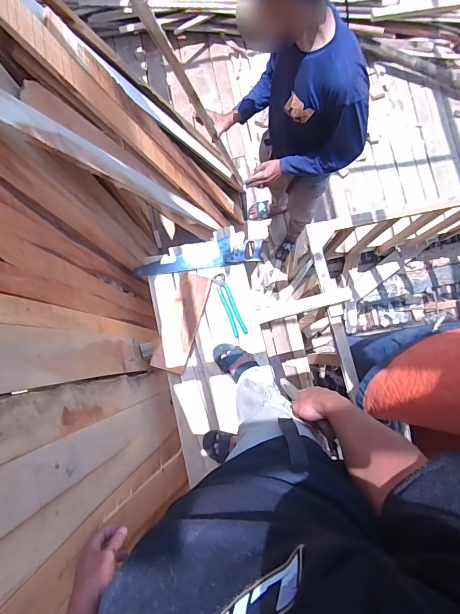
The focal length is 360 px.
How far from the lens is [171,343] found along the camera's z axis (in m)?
1.319

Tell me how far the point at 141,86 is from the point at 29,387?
3.836 ft

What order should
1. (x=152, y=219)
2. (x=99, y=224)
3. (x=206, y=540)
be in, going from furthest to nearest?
(x=152, y=219) > (x=99, y=224) > (x=206, y=540)

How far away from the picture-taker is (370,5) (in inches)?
85.02

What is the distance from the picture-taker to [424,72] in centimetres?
227.8

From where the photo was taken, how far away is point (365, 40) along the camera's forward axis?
89.04 inches

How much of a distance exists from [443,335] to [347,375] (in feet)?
1.998

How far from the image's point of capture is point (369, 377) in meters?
1.049

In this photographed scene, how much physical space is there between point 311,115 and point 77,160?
671mm

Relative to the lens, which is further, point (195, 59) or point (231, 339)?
point (195, 59)

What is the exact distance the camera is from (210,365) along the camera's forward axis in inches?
52.18

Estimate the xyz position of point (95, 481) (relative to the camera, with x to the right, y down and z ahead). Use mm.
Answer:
(-316, 409, 853)

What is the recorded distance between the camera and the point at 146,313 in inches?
58.78

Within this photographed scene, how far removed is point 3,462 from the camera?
22.63 inches

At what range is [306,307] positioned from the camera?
1.352 meters

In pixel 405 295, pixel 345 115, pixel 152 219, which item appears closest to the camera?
pixel 345 115

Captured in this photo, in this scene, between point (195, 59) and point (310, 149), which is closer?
point (310, 149)

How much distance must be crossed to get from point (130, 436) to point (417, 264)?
2.257 metres

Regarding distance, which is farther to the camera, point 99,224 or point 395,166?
point 395,166

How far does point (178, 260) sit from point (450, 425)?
1023 millimetres

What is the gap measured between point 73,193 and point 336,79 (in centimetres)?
80.2

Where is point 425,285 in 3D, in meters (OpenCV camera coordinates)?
(1.370, -0.151, 2.539)

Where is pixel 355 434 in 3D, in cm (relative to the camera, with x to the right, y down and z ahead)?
(15.8, 16.1, 45.8)
